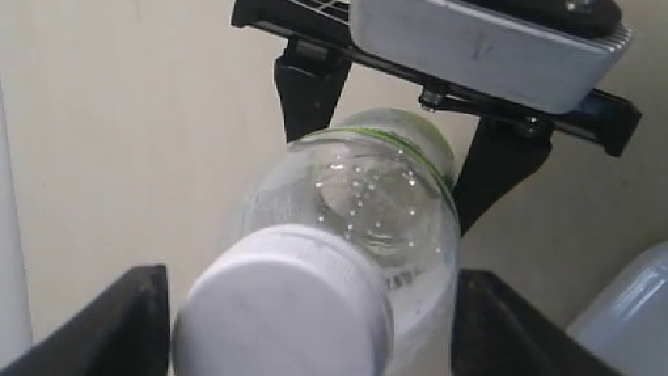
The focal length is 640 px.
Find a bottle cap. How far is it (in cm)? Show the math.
Location: (282, 329)
Opposite edges: (181, 308), (381, 375)
Size in pixels = √((381 − 181)² + (375 − 308)²) = 211 px
True size ≈ 3.6 cm
Distance = focal length × true size / size in pixels = 640 × 3.6 / 211 = 10.9 cm
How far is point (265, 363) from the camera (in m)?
0.107
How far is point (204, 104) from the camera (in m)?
0.382
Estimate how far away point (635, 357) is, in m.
0.277
